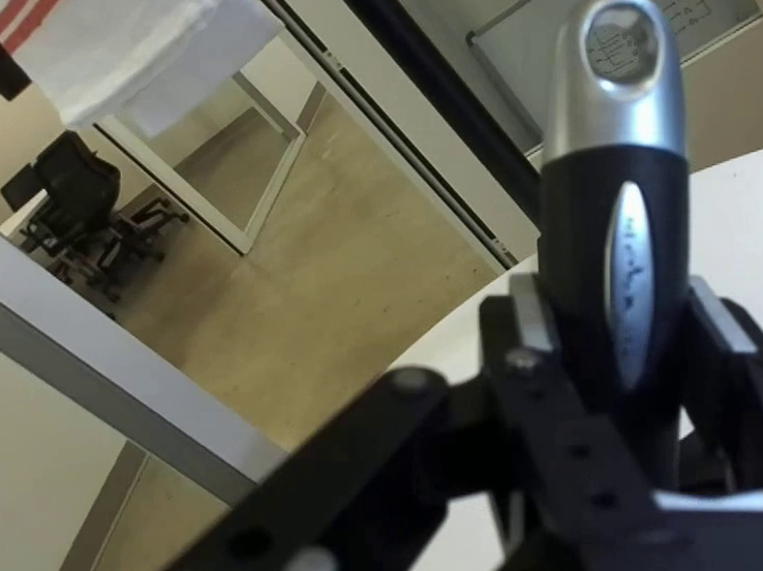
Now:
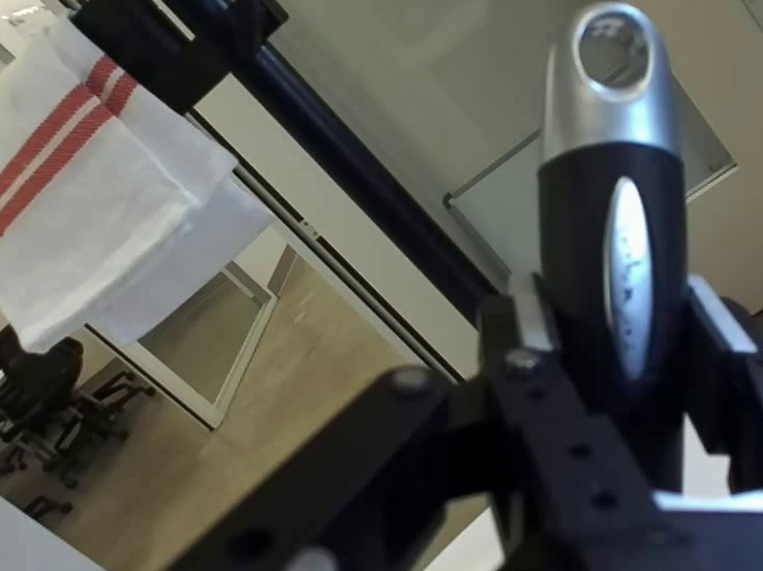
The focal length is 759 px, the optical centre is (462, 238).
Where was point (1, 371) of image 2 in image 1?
[44, 190]
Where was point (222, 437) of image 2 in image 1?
[251, 261]
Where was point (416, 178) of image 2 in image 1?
[440, 14]
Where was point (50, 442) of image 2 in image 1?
[92, 260]
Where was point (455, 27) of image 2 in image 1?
out of view
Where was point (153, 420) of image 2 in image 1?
[187, 244]
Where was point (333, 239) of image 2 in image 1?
[355, 72]
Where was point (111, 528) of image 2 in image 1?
[151, 336]
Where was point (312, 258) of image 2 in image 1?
[338, 93]
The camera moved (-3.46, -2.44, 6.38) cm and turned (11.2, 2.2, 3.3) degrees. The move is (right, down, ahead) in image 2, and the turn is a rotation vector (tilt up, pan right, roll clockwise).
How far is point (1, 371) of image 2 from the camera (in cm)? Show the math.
In image 1: (44, 190)
Lens distortion: small
With the camera's turn undone = (44, 190) rotated by (-11.2, -2.2, -3.3) degrees = (3, 366)
Parallax in y = 366 − 371 = -5 px, too small to triangulate
Depth ≈ 390.6 cm
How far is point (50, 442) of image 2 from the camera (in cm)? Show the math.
In image 1: (92, 260)
Lens distortion: small
With the camera's turn undone = (92, 260) rotated by (-11.2, -2.2, -3.3) degrees = (50, 437)
Parallax in y = 437 − 442 = -5 px, too small to triangulate
Depth ≈ 413.5 cm
